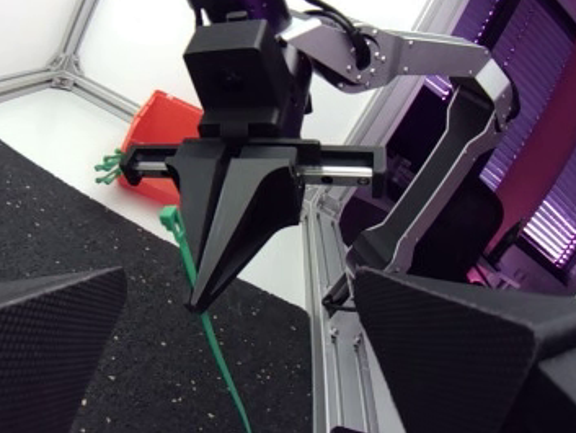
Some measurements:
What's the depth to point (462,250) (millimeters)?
approximately 1463 millimeters
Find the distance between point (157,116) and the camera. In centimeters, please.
approximately 68.6 centimeters
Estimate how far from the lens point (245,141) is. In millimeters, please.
approximately 195 millimeters
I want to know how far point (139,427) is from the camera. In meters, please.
approximately 0.271 meters
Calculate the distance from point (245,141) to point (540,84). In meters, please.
approximately 3.046 meters
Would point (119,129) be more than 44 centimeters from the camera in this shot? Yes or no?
yes
